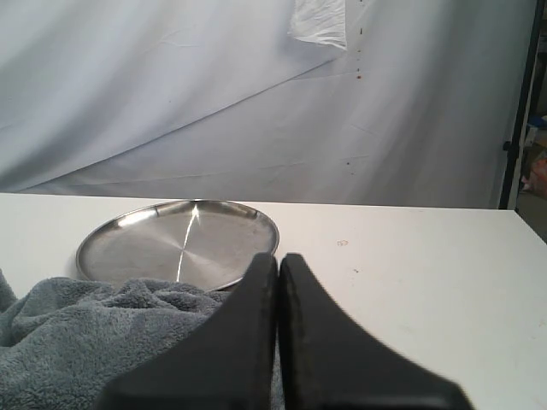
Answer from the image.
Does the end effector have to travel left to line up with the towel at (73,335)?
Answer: Yep.
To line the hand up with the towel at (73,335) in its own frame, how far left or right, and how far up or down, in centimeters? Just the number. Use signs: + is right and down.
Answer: [-13.9, 12.6]
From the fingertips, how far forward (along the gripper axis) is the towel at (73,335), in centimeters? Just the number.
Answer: 14.3
